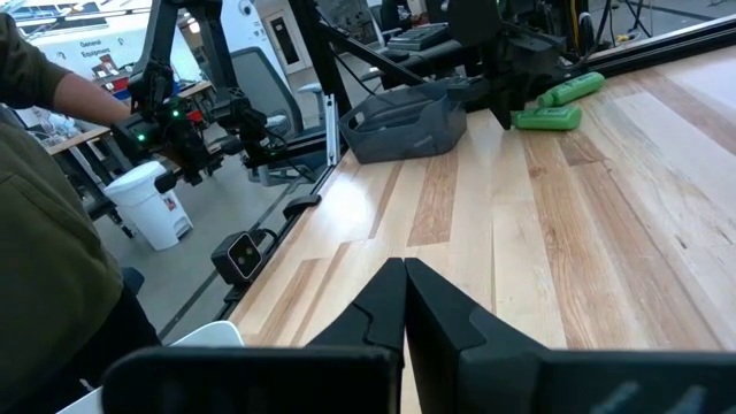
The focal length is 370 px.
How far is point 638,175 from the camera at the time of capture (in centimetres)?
37.3

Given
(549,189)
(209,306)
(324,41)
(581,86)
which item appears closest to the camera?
(549,189)

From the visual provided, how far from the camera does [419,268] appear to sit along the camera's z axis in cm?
9.6

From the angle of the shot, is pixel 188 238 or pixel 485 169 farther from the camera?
pixel 188 238

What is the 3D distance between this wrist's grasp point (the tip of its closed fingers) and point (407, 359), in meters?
0.197

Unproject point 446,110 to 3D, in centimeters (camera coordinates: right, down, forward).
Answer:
(12.0, -15.2, 57.2)

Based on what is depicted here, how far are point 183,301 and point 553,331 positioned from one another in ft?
7.308

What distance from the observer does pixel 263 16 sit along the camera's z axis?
469.3cm

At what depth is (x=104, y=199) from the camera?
3151 millimetres

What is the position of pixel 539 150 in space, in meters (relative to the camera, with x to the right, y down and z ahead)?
(0.227, -0.079, 0.491)

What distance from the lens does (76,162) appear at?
9.874 ft

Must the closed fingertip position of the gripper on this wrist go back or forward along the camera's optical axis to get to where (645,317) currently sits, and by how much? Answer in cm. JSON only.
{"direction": "forward", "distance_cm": 13.3}

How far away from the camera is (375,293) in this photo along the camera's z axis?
80 millimetres

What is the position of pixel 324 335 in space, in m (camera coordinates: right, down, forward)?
(-0.007, 0.021, 0.063)

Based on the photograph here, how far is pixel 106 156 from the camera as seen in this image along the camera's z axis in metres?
3.191

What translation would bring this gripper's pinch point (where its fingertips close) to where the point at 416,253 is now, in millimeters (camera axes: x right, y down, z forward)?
(40, 26, 278)

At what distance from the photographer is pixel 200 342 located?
9.90 inches

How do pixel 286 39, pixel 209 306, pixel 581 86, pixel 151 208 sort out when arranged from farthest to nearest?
pixel 286 39, pixel 151 208, pixel 209 306, pixel 581 86

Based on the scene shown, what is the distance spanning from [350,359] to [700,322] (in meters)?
0.289

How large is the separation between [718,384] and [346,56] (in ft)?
2.676

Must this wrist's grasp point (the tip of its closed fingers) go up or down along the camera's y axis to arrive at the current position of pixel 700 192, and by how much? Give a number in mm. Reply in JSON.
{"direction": "up", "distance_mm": 34}

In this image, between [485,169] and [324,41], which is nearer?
[485,169]

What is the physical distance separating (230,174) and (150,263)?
1549 millimetres

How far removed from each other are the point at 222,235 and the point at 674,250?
2.802 m

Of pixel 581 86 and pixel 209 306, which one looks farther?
pixel 209 306

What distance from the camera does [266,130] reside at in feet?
2.855

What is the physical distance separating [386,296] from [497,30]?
460mm
